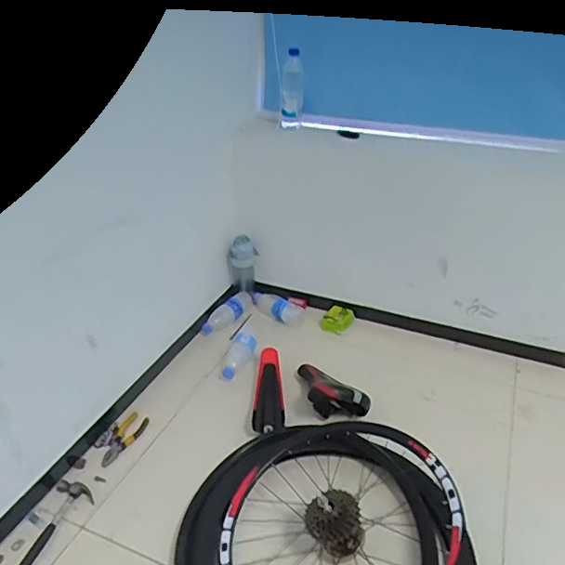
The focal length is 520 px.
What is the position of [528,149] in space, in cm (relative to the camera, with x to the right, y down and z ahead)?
(54.0, -29.3, 113.5)

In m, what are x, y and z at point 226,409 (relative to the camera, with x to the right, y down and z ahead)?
(-0.141, 0.319, 1.299)

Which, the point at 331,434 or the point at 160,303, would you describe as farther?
the point at 160,303

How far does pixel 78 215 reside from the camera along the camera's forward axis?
104.6 centimetres

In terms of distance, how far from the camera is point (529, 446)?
3.796ft

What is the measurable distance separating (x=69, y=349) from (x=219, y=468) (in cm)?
41.8

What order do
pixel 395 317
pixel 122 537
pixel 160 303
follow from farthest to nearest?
pixel 395 317 → pixel 160 303 → pixel 122 537

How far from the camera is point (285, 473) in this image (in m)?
1.123

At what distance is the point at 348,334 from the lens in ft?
5.117

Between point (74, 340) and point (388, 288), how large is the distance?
996 millimetres

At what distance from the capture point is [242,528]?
103.7cm

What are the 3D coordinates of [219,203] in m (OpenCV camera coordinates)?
(-0.189, -0.237, 1.560)

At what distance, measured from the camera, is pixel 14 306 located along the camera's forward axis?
36.99 inches

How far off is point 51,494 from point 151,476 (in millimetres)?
207

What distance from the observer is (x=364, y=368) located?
1.415 metres

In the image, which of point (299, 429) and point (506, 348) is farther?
point (506, 348)

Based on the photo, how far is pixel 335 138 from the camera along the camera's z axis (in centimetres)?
145.3

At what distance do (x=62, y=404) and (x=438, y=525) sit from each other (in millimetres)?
810

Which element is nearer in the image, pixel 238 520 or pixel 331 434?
pixel 238 520

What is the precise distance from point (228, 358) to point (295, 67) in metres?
0.804

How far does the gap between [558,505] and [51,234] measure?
3.859 feet

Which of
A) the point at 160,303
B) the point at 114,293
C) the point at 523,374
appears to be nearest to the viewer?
the point at 114,293

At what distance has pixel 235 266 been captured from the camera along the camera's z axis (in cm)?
164.5
